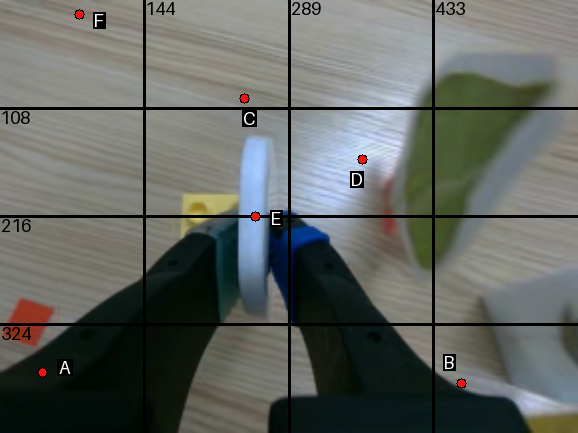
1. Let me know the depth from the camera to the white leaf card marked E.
The white leaf card marked E sits about 94 millimetres away.
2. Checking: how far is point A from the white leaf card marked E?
That's roughly 55 millimetres.
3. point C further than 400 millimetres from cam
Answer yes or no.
No.
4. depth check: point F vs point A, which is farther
Point F is further away.
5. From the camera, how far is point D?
Approximately 211 millimetres.
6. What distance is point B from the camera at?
188 millimetres, roughly.
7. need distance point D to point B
approx 136 millimetres
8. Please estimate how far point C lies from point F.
Roughly 119 millimetres in a straight line.
